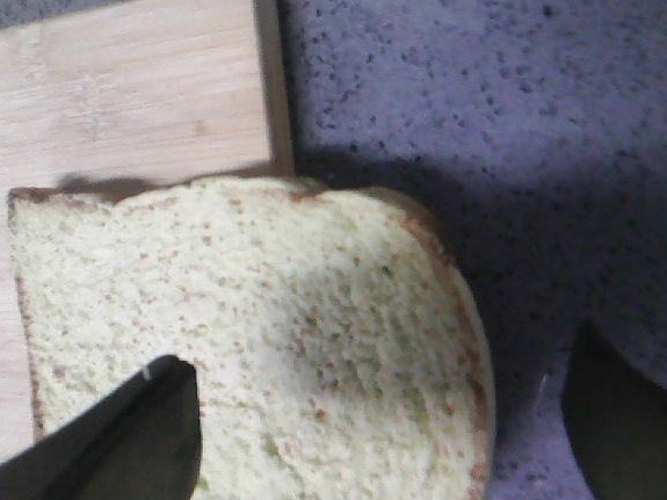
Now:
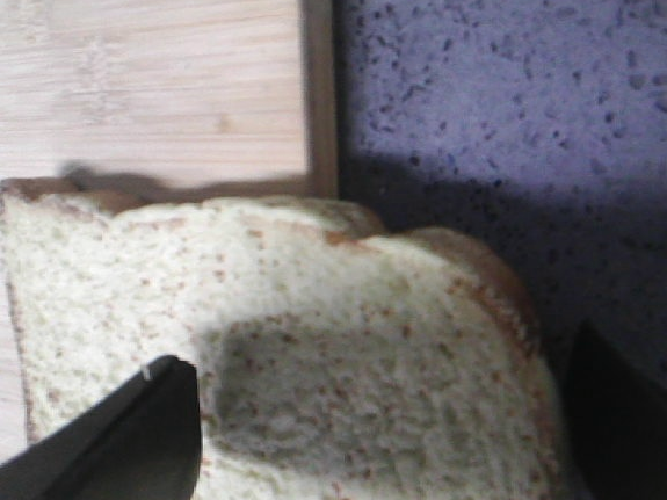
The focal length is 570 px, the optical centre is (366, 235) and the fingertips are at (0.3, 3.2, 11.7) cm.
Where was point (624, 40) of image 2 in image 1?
[493, 44]
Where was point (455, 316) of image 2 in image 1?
[391, 243]
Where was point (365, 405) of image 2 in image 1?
[330, 327]
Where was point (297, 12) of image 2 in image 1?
[255, 37]
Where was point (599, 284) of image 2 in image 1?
[498, 226]
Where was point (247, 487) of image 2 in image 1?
[237, 418]
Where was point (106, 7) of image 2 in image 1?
[97, 46]
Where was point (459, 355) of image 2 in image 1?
[398, 273]
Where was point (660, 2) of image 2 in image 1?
[513, 16]
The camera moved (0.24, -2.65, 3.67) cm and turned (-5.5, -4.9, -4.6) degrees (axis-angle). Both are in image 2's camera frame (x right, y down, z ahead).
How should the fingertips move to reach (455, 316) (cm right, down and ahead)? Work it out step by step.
Same point in image 1: (391, 243)
Lens distortion: small
With the camera's turn undone = (391, 243) rotated by (5.5, 4.9, 4.6) degrees = (442, 192)
Shift in y = 192 - 316 = -124 px
Pixels from centre = 192 - 235 = -43 px
Depth = (focal length × move down - pixels from centre × move ahead) / shift = (570 × (-2.65) - (-43) × 3.67) / (-124) = (-1510.5 - (-157.81)) / (-124) = -1352.69 / (-124) = 10.9 cm
Right of the camera = (x - centre x) × depth / focal length = (455 - 366) × 10.9 / 570 = 1.7 cm
Down from the camera = (y - centre y) × depth / focal length = (316 - 235) × 10.9 / 570 = 1.5 cm
From the fingertips = (right, down, depth) - fingertips = (1.7, 1.5, 10.9) - (0.3, 3.2, 11.7) = (1.4, -1.7, -0.8) cm
Between the fingers? maybe
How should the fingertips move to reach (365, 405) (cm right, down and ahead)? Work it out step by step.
Same point in image 1: (330, 327)
Lens distortion: small
With the camera's turn undone = (330, 327) rotated by (5.5, 4.9, 4.6) degrees = (374, 270)
Shift in y = 270 - 405 = -135 px
Pixels from centre = 270 - 235 = 35 px
Depth = (focal length × move down - pixels from centre × move ahead) / shift = (570 × (-2.65) - 35 × 3.67) / (-135) = (-1510.5 - 128.45) / (-135) = -1638.95 / (-135) = 12.1 cm
Right of the camera = (x - centre x) × depth / focal length = (365 - 366) × 12.1 / 570 = 0.0 cm
Down from the camera = (y - centre y) × depth / focal length = (405 - 235) × 12.1 / 570 = 3.6 cm
From the fingertips = (right, down, depth) - fingertips = (0.0, 3.6, 12.1) - (0.3, 3.2, 11.7) = (-0.3, 0.4, 0.4) cm
Between the fingers? yes
